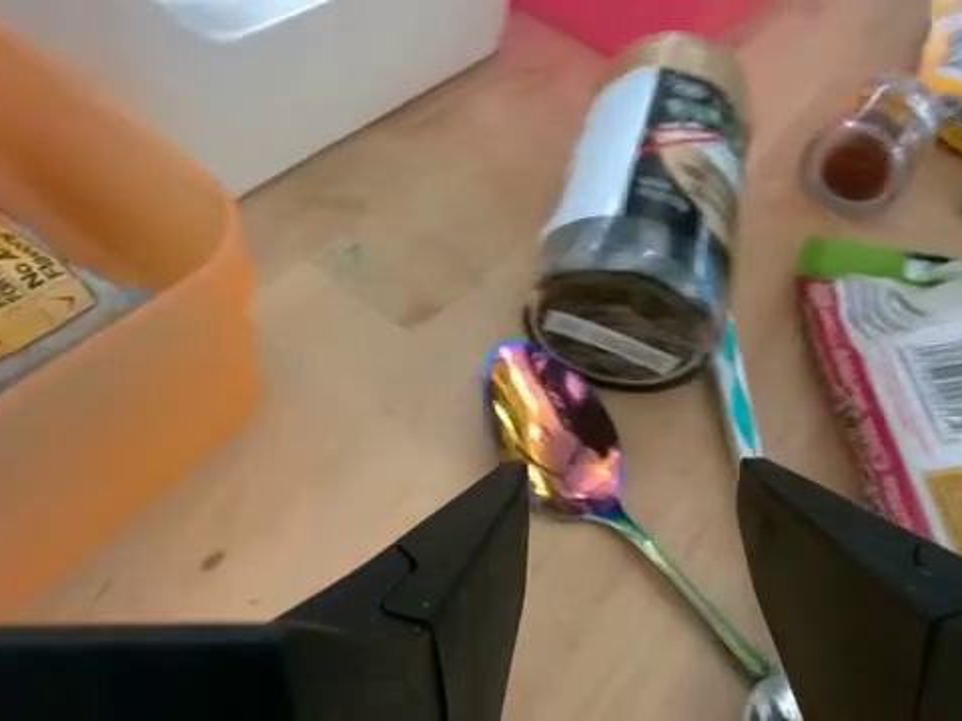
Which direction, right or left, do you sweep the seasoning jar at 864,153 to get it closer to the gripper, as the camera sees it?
Left

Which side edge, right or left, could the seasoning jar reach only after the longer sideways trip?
Left

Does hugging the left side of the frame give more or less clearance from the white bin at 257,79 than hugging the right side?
Less

